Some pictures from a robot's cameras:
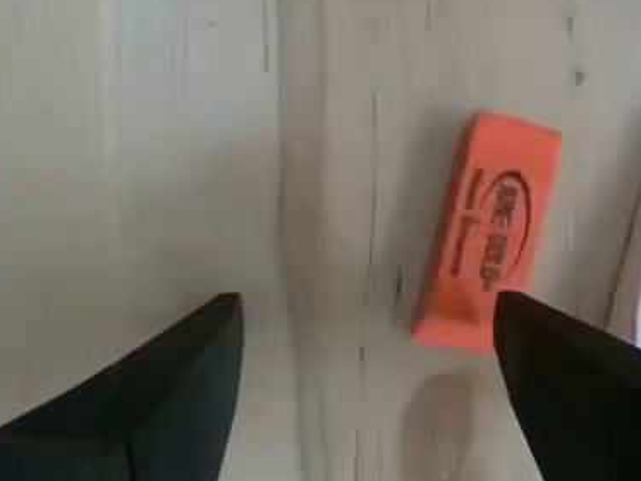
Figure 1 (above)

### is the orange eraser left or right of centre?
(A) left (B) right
B

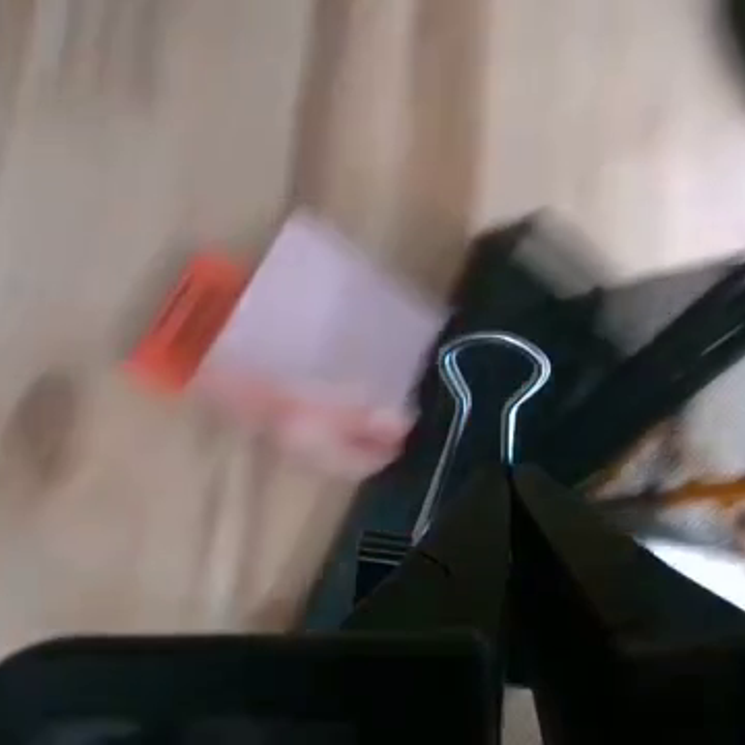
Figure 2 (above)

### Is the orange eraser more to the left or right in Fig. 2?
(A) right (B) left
B

